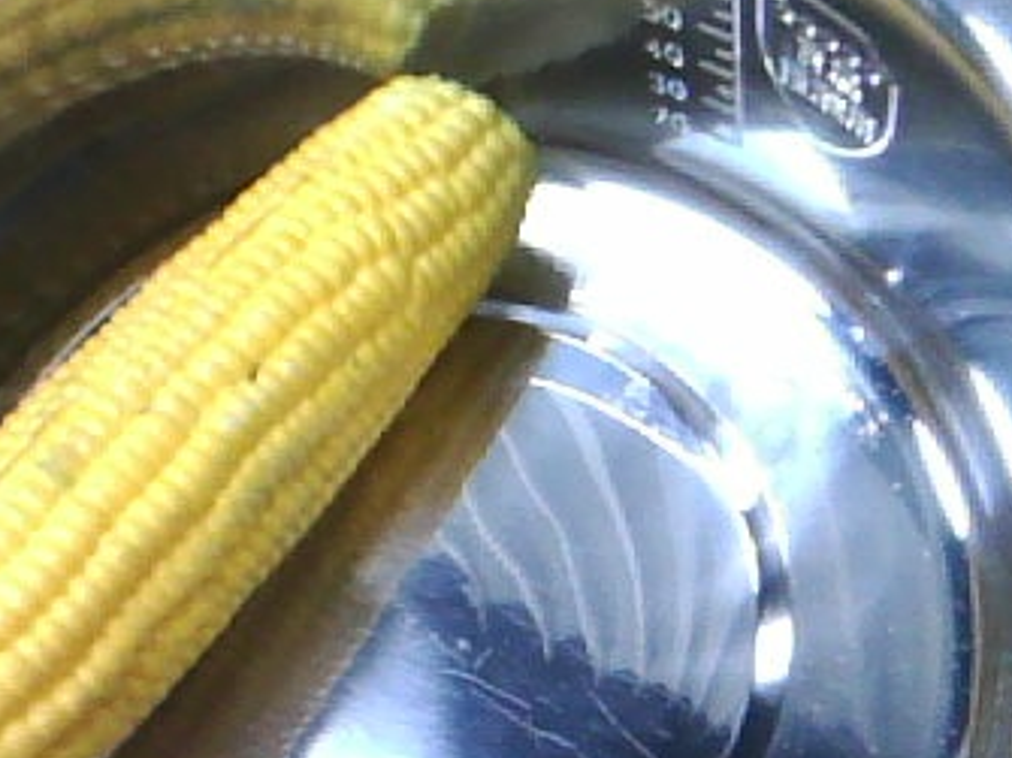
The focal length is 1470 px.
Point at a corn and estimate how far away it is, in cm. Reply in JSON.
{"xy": [25, 617], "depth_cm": 22.9}
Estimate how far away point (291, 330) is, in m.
0.24
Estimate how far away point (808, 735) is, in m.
0.25
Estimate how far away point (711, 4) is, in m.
0.23
